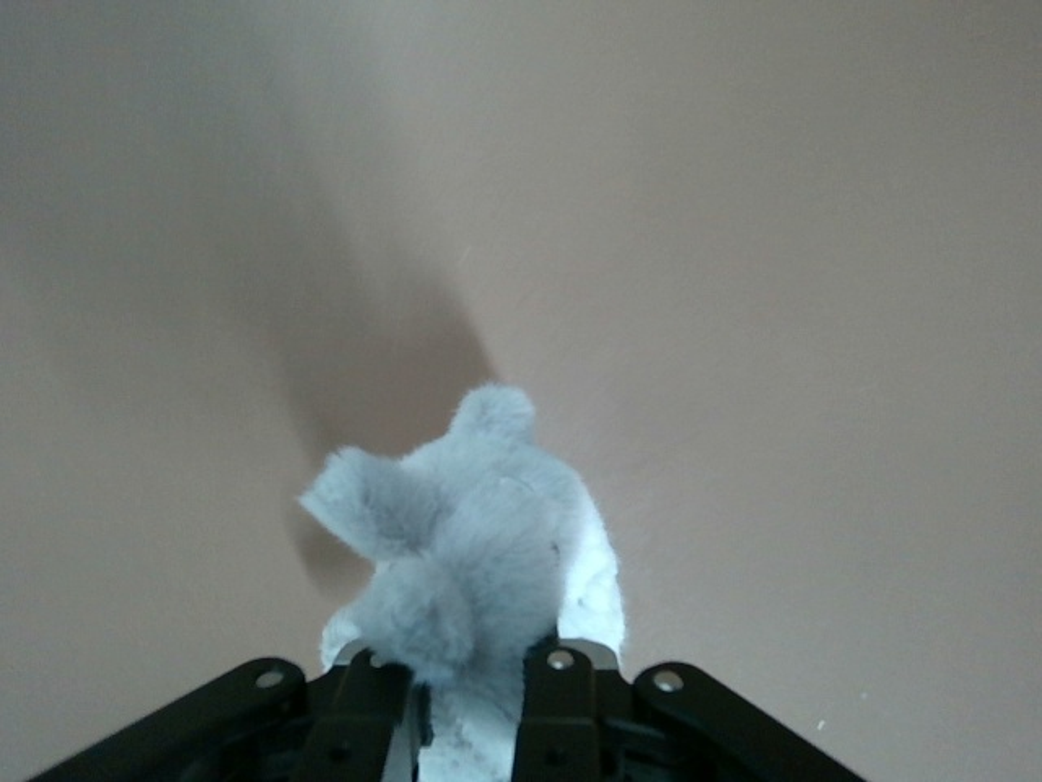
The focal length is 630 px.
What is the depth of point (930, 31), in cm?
23.7
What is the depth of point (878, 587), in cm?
28.3
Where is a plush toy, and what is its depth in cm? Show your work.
Pixel: (464, 546)
Endpoints: (323, 661), (606, 532)
Size in pixels = sqrt((606 - 323)**2 + (661 - 532)**2) = 311 px
True size ~ 6.9 cm
Depth = focal length * true size / size in pixels = 630 * 6.9 / 311 = 14.0 cm
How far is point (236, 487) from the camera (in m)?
0.22
